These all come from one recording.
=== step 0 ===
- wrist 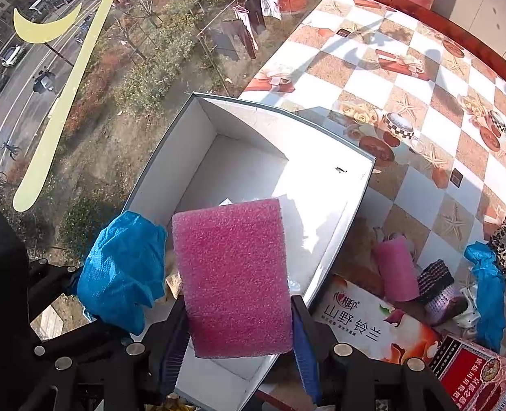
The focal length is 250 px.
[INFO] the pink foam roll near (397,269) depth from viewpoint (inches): 9.0
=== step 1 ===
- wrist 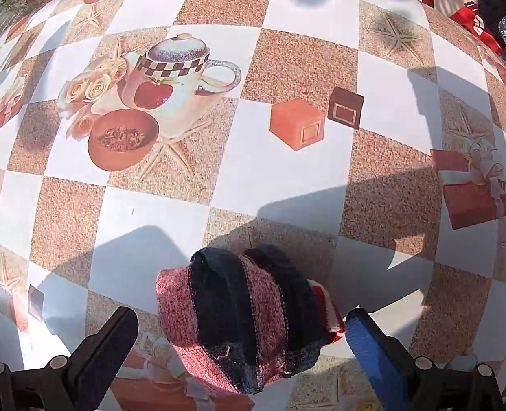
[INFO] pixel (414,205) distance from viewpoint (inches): 4.8
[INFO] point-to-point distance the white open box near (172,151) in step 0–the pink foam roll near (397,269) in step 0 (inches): 10.9
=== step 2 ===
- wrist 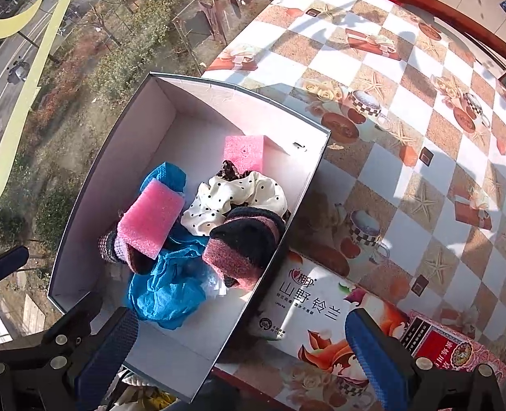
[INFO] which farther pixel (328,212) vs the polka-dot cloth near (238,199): pixel (328,212)
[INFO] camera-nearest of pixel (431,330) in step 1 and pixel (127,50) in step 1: pixel (431,330) in step 1
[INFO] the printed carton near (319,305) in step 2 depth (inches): 8.3
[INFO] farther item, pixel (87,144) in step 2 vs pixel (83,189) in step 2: pixel (87,144) in step 2
